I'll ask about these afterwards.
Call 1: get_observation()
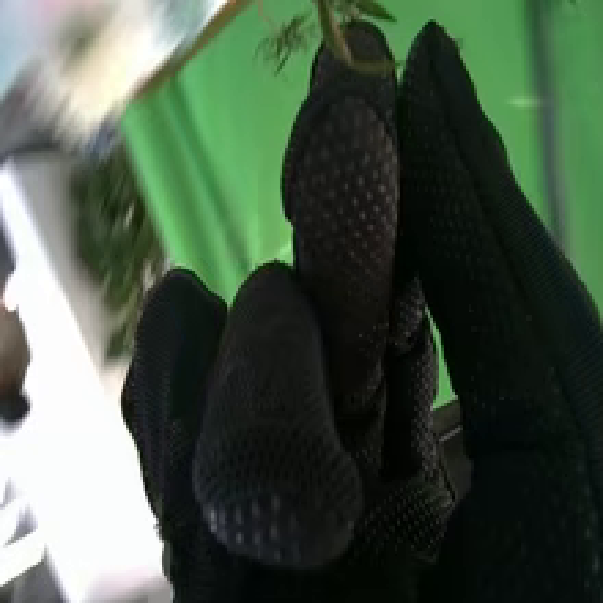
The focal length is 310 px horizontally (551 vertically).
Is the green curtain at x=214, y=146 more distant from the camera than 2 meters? no
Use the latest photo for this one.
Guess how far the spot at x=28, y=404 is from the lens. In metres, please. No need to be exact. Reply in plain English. Its depth is about 2.1 meters.
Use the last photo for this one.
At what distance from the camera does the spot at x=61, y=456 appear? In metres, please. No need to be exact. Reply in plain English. 2.8 meters from the camera.
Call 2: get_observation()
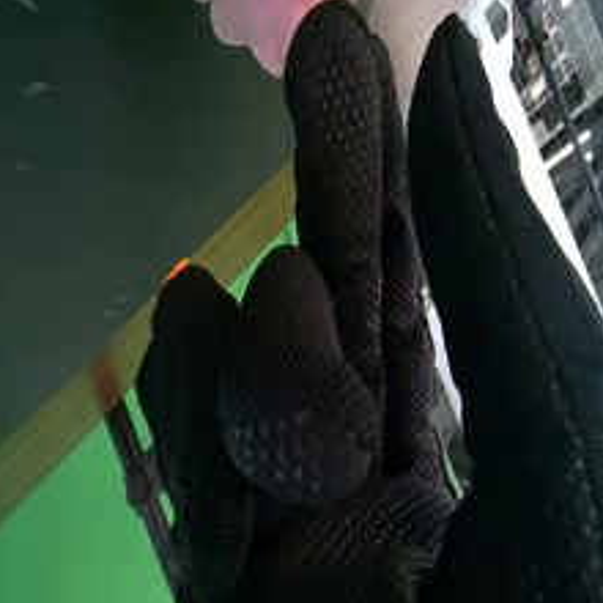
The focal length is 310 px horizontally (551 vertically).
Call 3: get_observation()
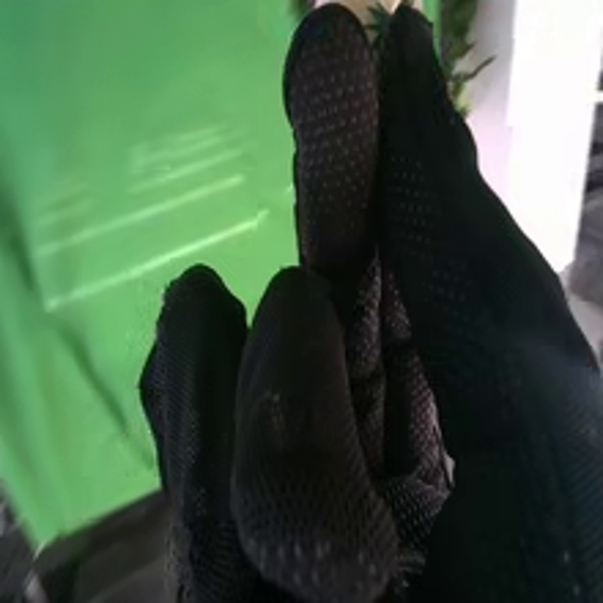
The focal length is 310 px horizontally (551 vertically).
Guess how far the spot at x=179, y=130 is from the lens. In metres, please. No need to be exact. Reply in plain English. Around 1.0 meters.
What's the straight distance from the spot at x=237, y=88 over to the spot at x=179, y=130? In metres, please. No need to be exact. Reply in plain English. My estimate is 0.2 meters.
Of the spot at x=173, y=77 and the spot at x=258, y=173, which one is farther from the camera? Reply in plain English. It would be the spot at x=258, y=173.
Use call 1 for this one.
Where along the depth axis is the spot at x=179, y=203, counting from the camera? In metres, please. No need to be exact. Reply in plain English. The spot at x=179, y=203 sits about 1.3 meters away.
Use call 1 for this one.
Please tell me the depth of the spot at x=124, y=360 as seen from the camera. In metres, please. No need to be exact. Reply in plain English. Looks like 2.9 meters.
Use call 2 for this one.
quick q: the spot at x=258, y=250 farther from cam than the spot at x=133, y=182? yes
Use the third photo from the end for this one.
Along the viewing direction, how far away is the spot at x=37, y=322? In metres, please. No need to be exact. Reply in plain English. Somewhere near 2.6 meters.
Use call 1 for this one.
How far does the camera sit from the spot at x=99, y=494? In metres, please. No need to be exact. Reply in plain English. Approximately 2.8 meters.
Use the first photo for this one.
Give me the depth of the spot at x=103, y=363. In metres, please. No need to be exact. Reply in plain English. Maybe 2.7 meters.
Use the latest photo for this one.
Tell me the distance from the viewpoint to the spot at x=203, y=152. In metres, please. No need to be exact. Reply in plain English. Approximately 1.1 meters.
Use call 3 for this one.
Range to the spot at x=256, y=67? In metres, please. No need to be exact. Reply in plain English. It's roughly 1.1 meters from the lens.
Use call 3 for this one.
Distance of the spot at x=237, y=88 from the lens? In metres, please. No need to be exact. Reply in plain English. 1.1 meters.
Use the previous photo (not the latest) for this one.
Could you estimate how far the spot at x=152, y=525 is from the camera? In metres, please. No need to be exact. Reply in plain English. It's about 0.3 meters away.
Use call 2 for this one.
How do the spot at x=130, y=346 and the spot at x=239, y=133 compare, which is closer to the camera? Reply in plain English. The spot at x=239, y=133 is nearer the lens.
